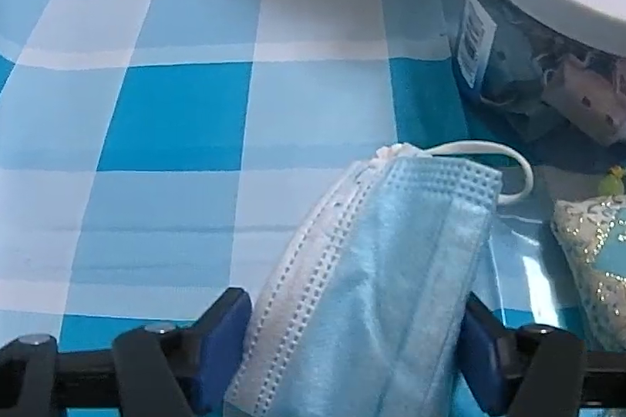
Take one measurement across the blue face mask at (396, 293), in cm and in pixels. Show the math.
Physical span ≈ 4.6 cm
Opposite edges: (283, 254), (462, 316)
Span in the image = √((462 - 283)² + (316 - 254)²) = 189 px
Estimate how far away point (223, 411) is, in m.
0.147
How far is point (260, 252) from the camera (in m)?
0.180
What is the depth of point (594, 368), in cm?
9.0
